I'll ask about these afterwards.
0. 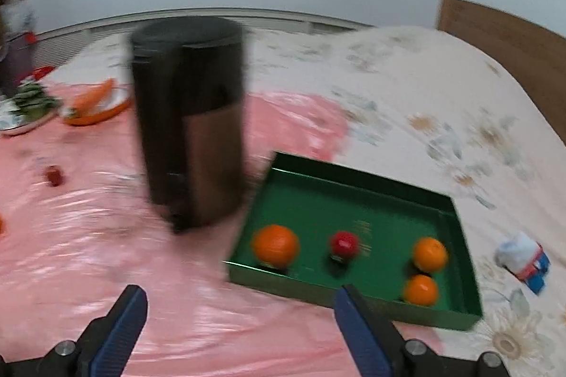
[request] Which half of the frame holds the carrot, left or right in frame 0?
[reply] Left.
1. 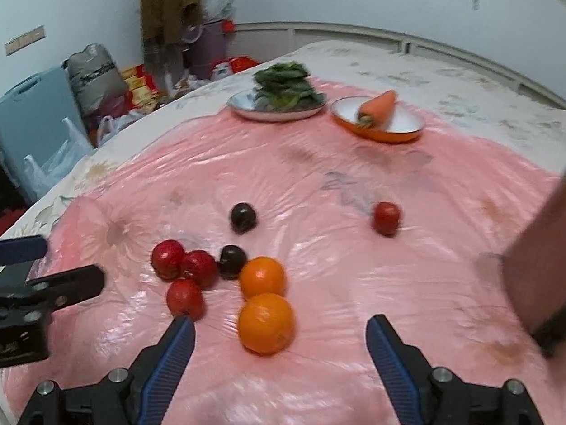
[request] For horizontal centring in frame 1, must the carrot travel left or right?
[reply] Left.
